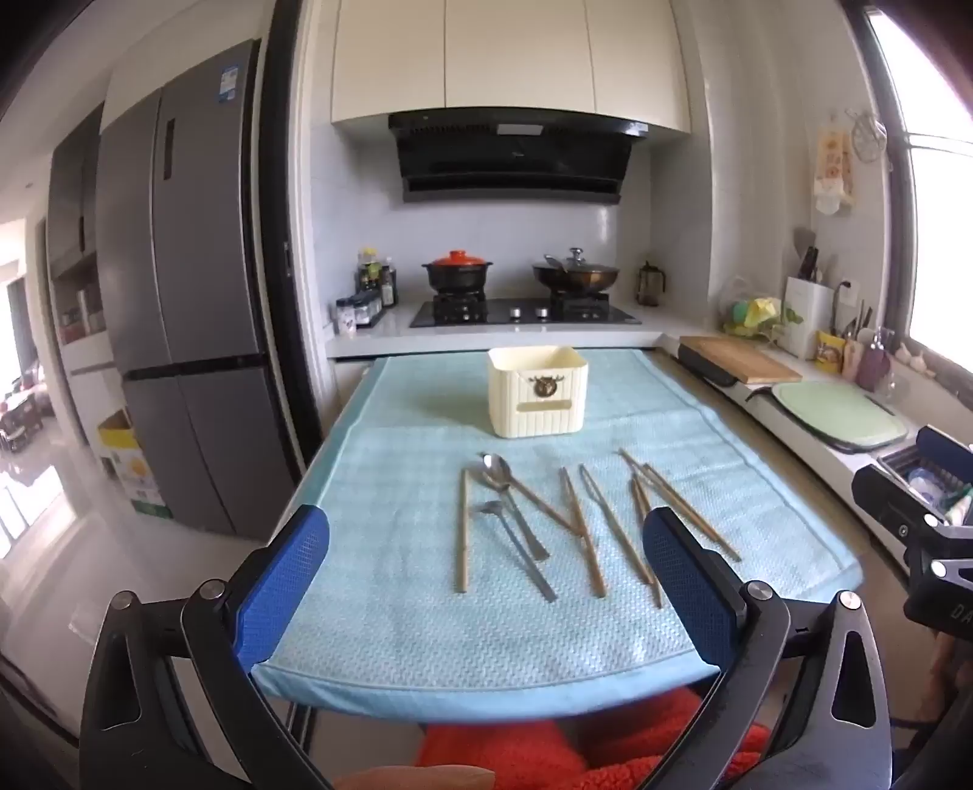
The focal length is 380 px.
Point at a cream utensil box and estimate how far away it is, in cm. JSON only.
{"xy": [539, 385], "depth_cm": 60.9}
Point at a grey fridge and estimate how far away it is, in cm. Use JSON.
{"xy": [177, 278], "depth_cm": 85.5}
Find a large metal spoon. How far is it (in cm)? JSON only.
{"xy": [498, 470], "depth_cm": 53.8}
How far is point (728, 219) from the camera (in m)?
0.978
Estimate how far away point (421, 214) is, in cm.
141.0
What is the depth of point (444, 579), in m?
0.379
